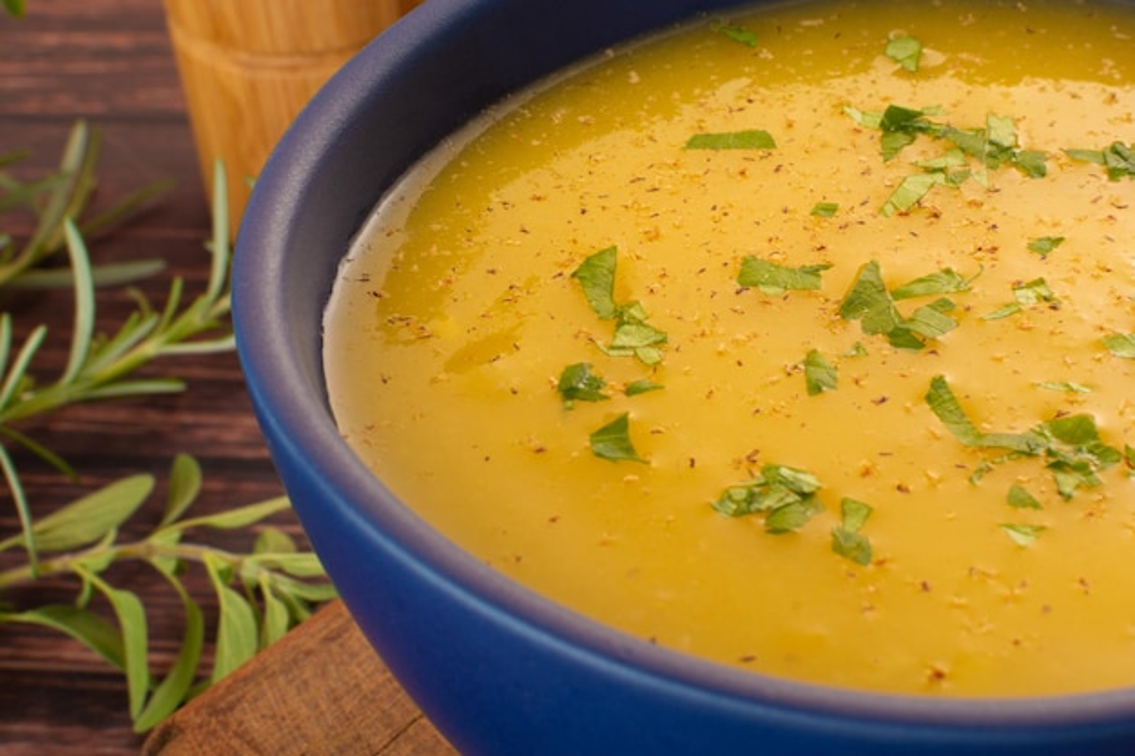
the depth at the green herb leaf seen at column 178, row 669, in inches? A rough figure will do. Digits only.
14
